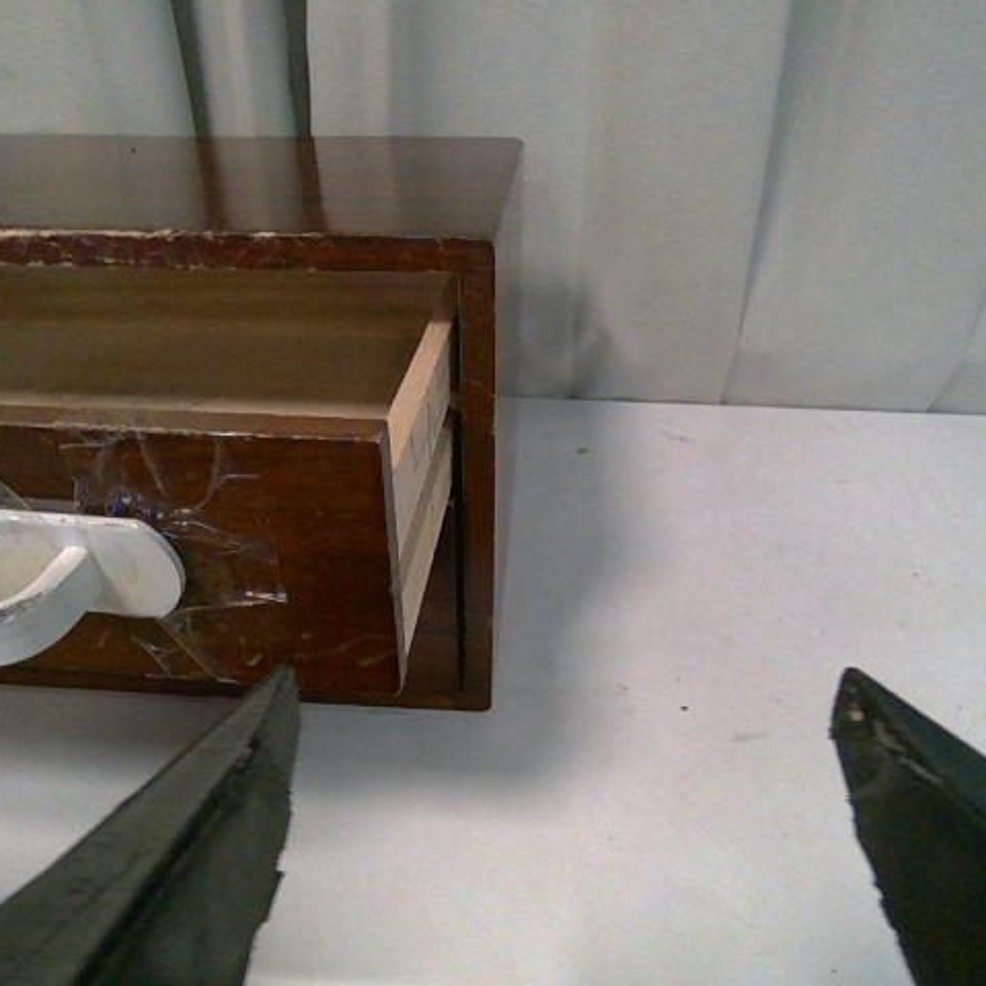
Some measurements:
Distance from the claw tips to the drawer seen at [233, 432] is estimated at 110 millimeters.
